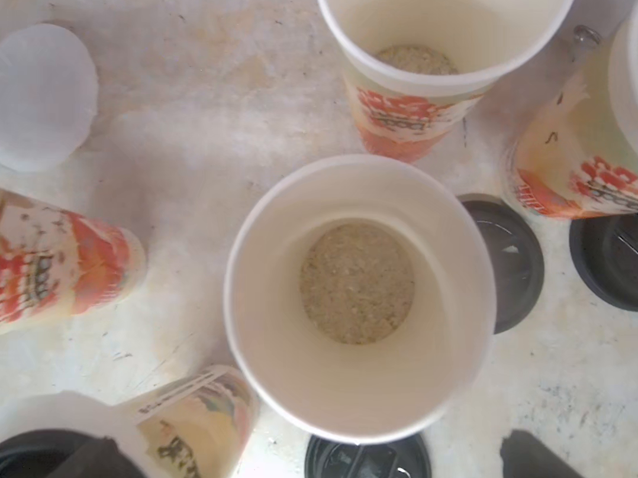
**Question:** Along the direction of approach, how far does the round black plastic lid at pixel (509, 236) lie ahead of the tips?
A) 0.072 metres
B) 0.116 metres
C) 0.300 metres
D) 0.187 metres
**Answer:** D

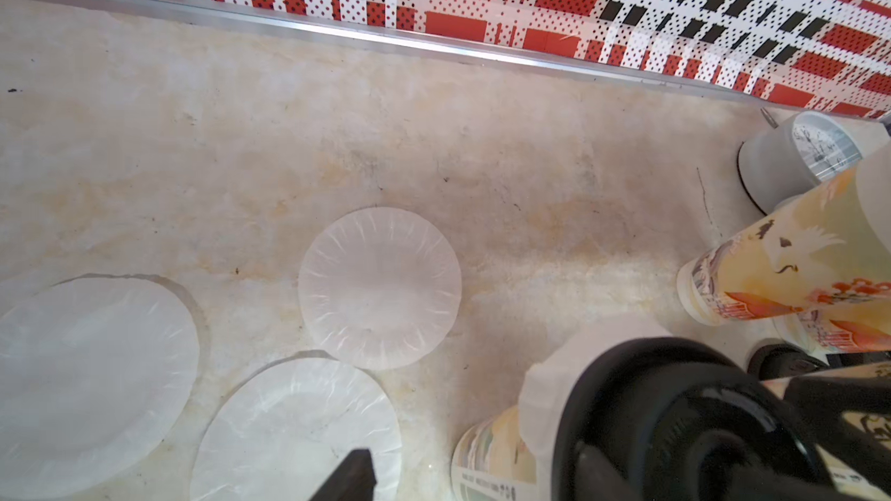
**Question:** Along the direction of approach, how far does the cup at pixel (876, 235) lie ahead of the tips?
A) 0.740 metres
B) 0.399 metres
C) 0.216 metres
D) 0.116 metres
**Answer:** D

